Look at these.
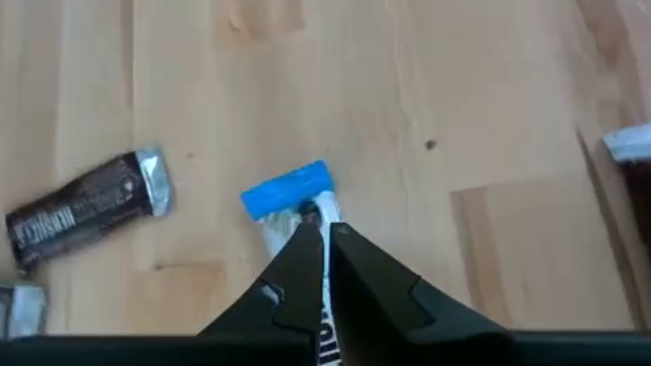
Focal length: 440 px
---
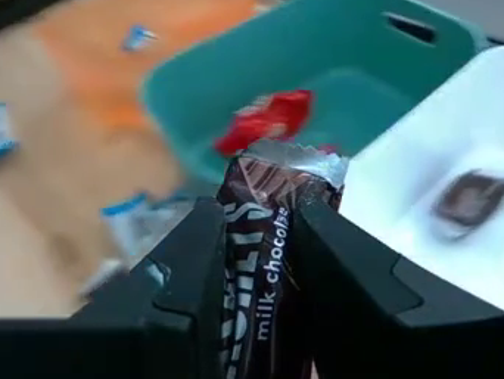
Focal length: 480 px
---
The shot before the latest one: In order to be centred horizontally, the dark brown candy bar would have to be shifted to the right.
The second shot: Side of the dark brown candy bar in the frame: right.
